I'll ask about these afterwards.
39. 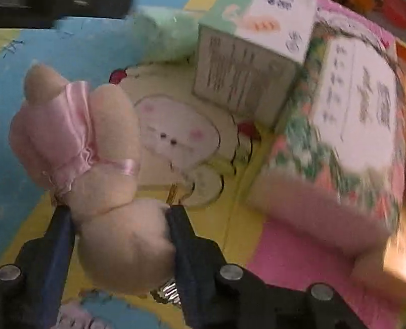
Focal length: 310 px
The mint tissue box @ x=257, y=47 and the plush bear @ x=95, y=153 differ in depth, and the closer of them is the plush bear.
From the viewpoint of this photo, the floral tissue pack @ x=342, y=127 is 15.5 cm away.
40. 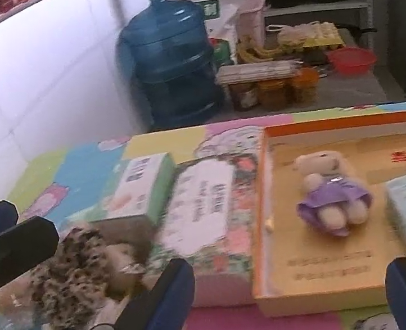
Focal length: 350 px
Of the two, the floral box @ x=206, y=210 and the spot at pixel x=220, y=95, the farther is the spot at pixel x=220, y=95.
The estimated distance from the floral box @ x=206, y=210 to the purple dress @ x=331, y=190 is 10.9 cm.
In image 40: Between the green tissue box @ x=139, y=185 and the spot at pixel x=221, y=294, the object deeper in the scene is the green tissue box @ x=139, y=185.
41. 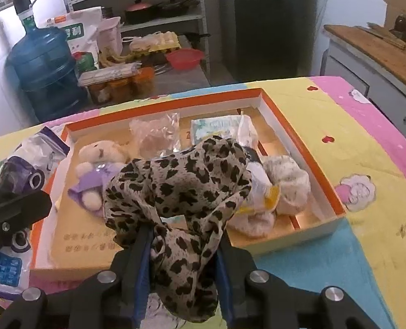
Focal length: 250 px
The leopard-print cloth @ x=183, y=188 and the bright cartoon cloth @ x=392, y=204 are 26.5 cm apart.
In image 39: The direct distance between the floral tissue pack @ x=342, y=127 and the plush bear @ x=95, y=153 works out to 12.6 cm.
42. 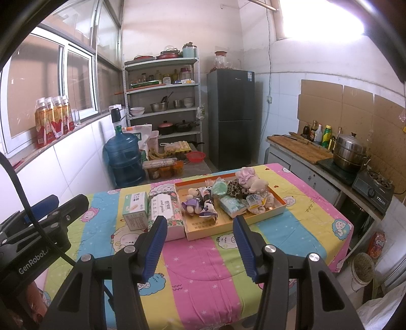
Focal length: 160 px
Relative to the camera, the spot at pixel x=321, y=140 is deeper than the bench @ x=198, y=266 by 86.4 cm.
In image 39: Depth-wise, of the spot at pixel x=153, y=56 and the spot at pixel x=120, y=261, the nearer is the spot at pixel x=120, y=261.
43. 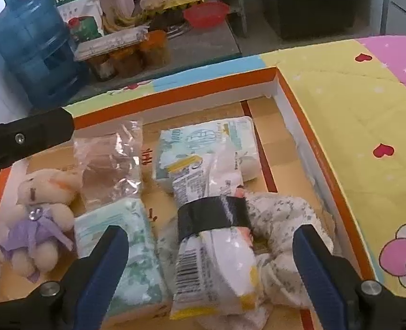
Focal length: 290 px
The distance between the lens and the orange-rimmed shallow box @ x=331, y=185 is 17.8 cm.
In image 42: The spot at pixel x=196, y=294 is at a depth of 24.5 cm.
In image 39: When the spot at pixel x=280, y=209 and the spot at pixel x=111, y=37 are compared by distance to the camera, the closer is the spot at pixel x=280, y=209.
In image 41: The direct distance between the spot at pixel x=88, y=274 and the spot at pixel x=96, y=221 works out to 6.8 cm.
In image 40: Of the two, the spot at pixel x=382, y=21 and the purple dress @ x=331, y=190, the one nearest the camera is the purple dress @ x=331, y=190.
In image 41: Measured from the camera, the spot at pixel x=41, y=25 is 96.6 cm away.
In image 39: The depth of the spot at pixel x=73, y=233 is 10.7 cm.
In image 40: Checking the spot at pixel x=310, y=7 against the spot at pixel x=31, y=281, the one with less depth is the spot at pixel x=31, y=281.
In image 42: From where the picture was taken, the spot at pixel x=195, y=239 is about 36.5 cm away.
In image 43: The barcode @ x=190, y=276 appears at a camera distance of 14.6 cm.
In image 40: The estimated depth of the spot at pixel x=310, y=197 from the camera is 29.2 cm.
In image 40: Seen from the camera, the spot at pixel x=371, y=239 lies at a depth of 27.2 cm.
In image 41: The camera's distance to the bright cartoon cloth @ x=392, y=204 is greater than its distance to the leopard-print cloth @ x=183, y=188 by 11.9 cm.
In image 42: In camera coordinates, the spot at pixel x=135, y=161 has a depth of 109.5 cm.
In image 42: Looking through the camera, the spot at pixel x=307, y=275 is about 6.0 cm away.
